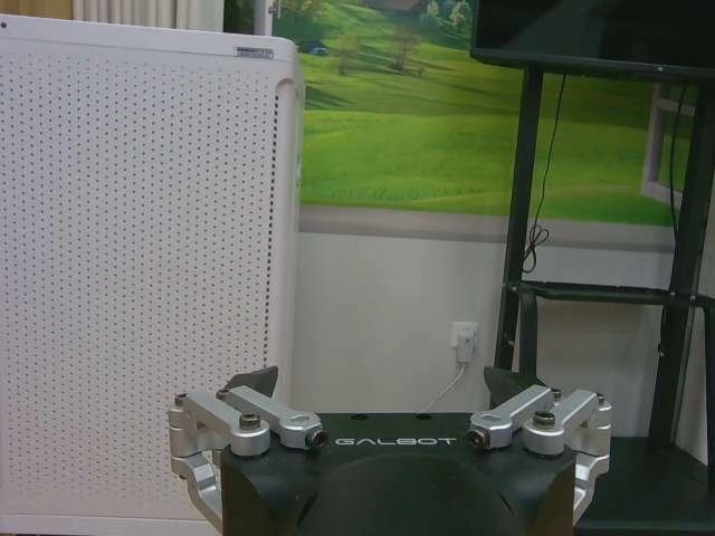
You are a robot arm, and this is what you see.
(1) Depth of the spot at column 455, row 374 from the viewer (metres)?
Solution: 1.44 m
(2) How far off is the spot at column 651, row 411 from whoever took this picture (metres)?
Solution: 1.37 m
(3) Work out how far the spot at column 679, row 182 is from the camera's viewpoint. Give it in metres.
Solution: 1.36 m
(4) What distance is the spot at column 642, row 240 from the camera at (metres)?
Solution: 1.39 m
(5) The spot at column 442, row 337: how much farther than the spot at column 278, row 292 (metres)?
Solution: 0.54 m
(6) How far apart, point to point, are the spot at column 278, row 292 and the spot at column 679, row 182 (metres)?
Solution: 1.30 m
